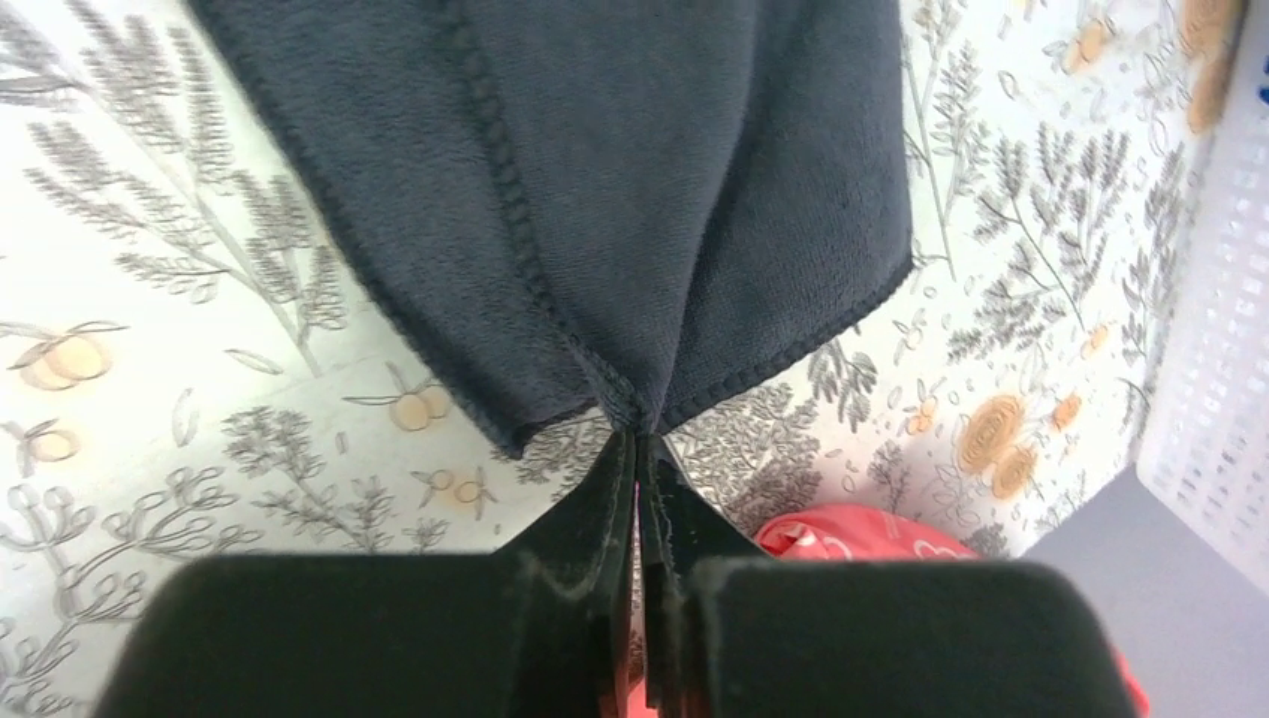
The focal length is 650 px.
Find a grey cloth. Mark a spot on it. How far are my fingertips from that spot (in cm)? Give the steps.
Where the fingertips would meet: at (636, 442), depth ≈ 14.9 cm
Grey cloth: at (600, 171), depth ≈ 14.4 cm
Forward = object depth - fingertip depth = 14.4 - 14.9 = -0.5 cm
Right of the fingertips ≈ -0.8 cm
Down from the fingertips ≈ -6.1 cm
Distance = √(forward² + right² + down²) = √((-0.5)² + (-0.8)² + (-6.1)²) = 6.2 cm
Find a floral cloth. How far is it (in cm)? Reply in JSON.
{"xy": [231, 419], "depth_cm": 14.4}
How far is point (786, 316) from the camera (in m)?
0.167
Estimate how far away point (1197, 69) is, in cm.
24.7
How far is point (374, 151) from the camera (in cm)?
13.2
